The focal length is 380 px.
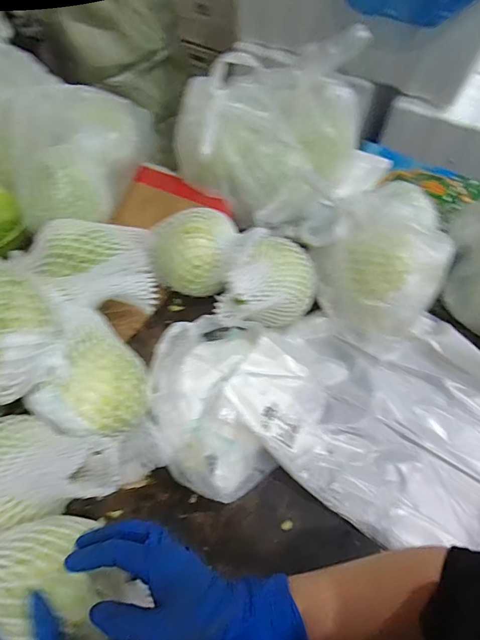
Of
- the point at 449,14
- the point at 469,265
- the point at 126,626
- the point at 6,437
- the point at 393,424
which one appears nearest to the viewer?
the point at 126,626

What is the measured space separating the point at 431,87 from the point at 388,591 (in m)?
1.46

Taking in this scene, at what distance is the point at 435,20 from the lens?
1099 mm

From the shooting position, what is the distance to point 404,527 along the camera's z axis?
1.552 ft

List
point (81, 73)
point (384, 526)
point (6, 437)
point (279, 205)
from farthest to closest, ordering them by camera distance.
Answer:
point (81, 73) → point (279, 205) → point (384, 526) → point (6, 437)

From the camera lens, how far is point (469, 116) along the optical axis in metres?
1.29

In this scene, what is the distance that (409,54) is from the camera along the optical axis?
1.21m

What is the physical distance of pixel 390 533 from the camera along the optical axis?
46.7 centimetres

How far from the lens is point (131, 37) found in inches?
56.93

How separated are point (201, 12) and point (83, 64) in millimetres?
668

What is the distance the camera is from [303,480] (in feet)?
1.61

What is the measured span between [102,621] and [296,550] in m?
0.26

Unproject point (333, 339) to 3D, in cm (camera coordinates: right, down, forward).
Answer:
(15.2, 3.1, 61.6)

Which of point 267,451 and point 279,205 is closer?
point 267,451

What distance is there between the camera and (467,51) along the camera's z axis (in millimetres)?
1130

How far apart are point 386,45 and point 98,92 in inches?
40.14

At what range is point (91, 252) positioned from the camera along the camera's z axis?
57.7cm

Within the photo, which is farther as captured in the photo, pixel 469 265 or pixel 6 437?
pixel 469 265

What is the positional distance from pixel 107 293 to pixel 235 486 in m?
0.30

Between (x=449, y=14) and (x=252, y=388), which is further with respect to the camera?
(x=449, y=14)

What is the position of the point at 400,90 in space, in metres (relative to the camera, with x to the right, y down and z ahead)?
(0.555, -0.792, 1.306)

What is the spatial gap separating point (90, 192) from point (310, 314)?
1.385 feet

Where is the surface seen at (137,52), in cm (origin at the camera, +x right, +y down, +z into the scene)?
(-40.1, -104.5, 148.0)
